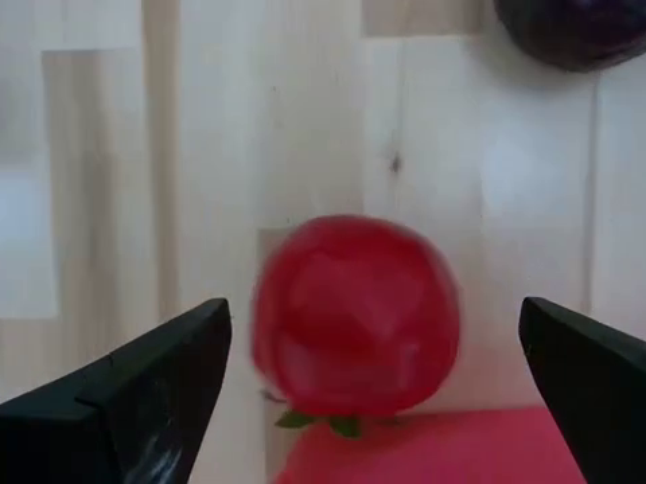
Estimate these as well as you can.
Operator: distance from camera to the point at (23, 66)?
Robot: 18.1 cm
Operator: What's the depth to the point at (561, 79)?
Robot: 16.2 cm
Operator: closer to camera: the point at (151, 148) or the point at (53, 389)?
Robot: the point at (53, 389)
